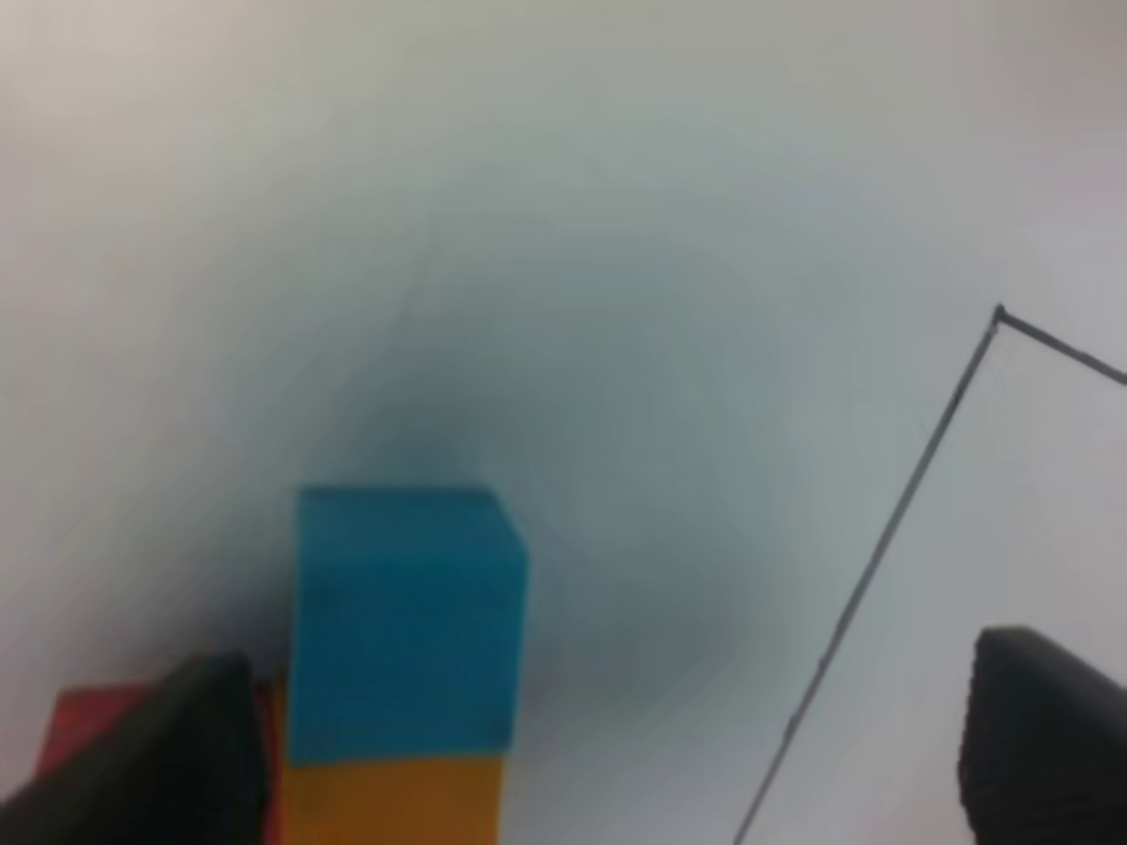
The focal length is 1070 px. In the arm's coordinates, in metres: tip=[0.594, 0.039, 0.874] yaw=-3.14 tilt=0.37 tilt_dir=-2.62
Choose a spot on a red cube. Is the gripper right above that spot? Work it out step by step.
Red cube: at (78, 722)
Where the gripper would land: (414, 488)
Error right in the picture ≈ -0.060 m
Error up in the picture ≈ -0.040 m
Picture right, in the arm's axes = (cos(yaw), sin(yaw)) = (cos(-3.14), sin(-3.14)) = (-1.000, -0.002)
Picture up, in the arm's axes = (-sin(yaw), cos(yaw)) = (0.002, -1.000)
Move = error right × picture right + error up × picture up = -0.060 × (-1.000, -0.002) + (-0.040) × (0.002, -1.000) = (0.060, 0.040) m
New position = tip + move = (0.594, 0.039) + (0.060, 0.040) = (0.654, 0.079) m
Length of the move = √(0.060² + 0.040²) = 0.072 m
Lined up (within 0.02 m)? 0.072 ≥ 0.02, so no
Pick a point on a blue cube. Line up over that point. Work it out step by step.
Blue cube: at (404, 618)
Where the gripper would land: (414, 488)
Error right in the picture ≈ -0.009 m
Error up in the picture ≈ -0.013 m
Picture right, in the arm's axes = (cos(yaw), sin(yaw)) = (cos(-3.14), sin(-3.14)) = (-1.000, -0.002)
Picture up, in the arm's axes = (-sin(yaw), cos(yaw)) = (0.002, -1.000)
Move = error right × picture right + error up × picture up = -0.009 × (-1.000, -0.002) + (-0.013) × (0.002, -1.000) = (0.009, 0.013) m
New position = tip + move = (0.594, 0.039) + (0.009, 0.013) = (0.603, 0.052) m
Length of the move = √(0.009² + 0.013²) = 0.016 m
Lined up before moving (within 0.02 m)? 0.016 < 0.02, so yes
